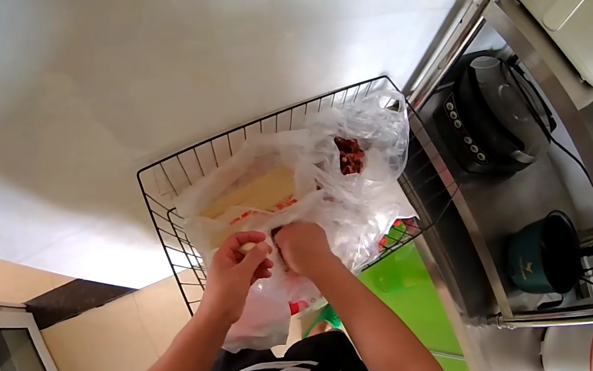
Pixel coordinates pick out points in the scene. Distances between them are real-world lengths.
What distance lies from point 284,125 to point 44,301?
1.35 meters

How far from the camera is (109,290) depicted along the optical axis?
3.697ft

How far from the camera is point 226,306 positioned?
13.78 inches

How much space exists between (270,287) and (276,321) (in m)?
0.06

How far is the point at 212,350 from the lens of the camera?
34.4cm

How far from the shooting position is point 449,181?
0.61m

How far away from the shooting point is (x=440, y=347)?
1682 millimetres

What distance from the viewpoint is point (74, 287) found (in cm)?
110.9

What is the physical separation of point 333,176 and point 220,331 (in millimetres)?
294

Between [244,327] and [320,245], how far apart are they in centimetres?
17.9

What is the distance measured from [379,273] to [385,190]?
819 millimetres

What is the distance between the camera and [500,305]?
567 mm

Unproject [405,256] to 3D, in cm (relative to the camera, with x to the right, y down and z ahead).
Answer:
(44.5, 27.9, 118.2)

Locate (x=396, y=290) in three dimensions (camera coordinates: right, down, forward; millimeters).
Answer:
(476, 477, 1343)

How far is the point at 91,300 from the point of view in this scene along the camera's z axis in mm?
1134

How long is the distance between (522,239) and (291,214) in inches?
19.60

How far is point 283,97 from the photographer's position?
486mm

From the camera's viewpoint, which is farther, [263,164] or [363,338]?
[263,164]

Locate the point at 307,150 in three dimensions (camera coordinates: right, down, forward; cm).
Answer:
(1.8, -5.8, 51.7)
